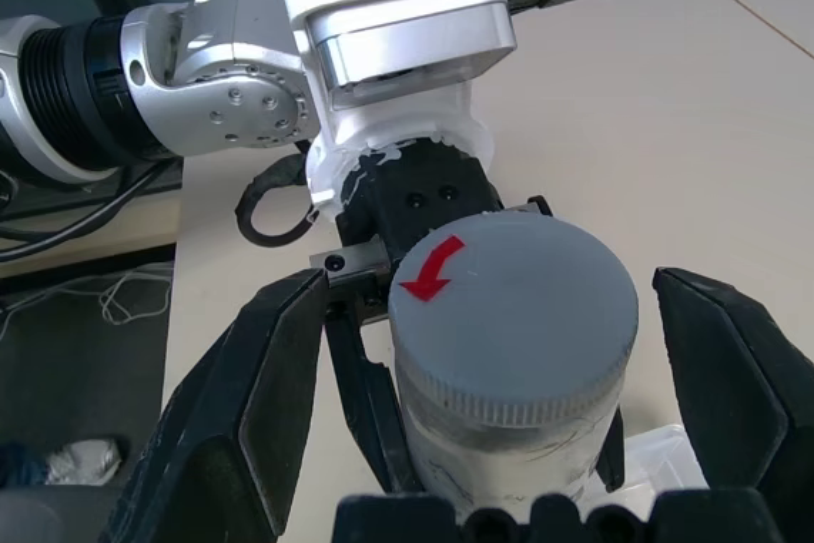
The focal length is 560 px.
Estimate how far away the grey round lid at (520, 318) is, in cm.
10.7
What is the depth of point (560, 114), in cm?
49.5
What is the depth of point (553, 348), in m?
0.10
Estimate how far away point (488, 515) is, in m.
0.06
